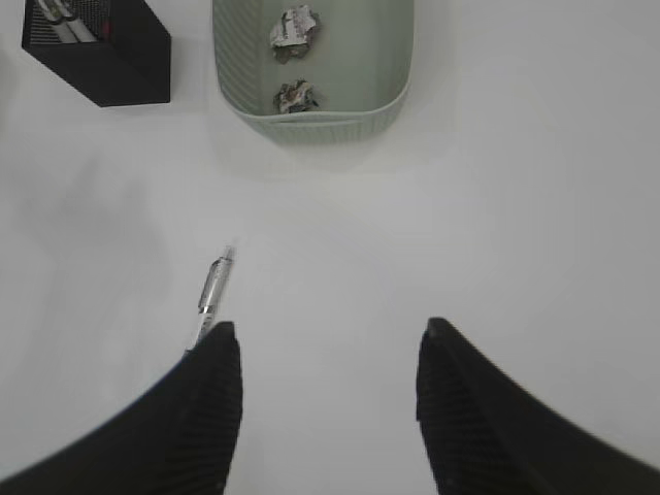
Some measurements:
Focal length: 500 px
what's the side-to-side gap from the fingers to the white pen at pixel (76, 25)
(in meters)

Left: 0.202 m.

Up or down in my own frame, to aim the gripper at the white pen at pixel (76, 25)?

Up.

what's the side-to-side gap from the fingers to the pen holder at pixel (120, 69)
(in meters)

Left: 0.166 m.

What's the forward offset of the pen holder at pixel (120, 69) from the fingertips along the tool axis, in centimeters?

34.8 cm.

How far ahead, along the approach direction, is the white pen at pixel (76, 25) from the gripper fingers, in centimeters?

36.4 cm.

